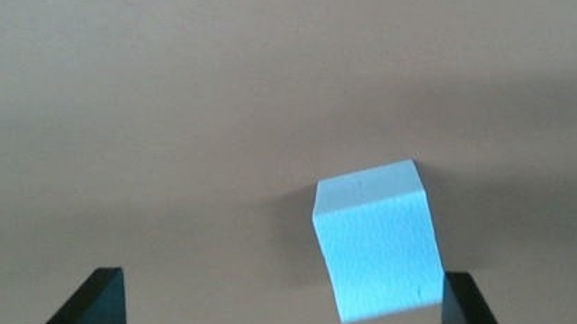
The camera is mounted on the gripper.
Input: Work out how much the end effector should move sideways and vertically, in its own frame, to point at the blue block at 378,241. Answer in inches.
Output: 1.5 in right / 1.3 in down
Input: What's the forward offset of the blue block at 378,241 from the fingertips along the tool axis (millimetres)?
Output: 110 mm
